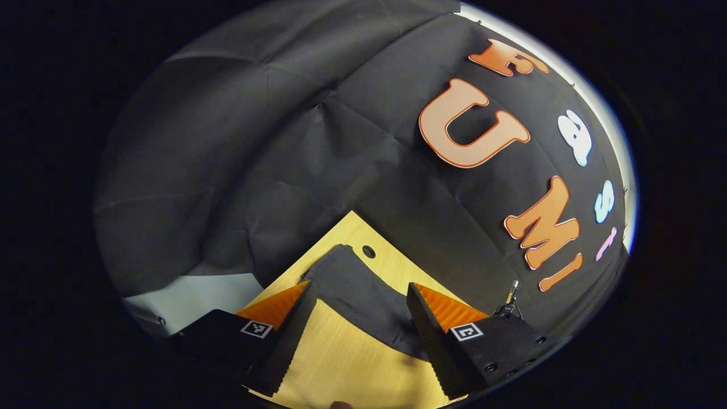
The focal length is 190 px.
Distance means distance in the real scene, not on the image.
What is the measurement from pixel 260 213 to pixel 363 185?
0.455 m

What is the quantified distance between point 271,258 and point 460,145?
3.129ft

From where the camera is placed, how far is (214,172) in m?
0.403

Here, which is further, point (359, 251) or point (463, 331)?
point (359, 251)

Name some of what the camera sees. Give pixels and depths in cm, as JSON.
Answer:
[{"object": "jeans", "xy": [341, 266], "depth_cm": 47.7}]

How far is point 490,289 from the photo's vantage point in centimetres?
61.8

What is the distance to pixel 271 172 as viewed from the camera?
60.7cm

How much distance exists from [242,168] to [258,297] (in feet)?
1.500

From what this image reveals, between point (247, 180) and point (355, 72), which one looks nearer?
point (355, 72)

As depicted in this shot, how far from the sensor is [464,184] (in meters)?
0.529

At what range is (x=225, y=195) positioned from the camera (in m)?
0.510

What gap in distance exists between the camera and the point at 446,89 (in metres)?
0.440

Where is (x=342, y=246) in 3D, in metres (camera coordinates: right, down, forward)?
(-0.062, 0.134, 0.545)

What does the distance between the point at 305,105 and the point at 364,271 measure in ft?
2.056

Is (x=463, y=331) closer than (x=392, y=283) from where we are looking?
Yes

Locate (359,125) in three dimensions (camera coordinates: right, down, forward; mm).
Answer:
(-10, -323, 562)

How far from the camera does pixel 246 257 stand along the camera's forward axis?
78.9 cm

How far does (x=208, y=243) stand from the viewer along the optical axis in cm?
57.8
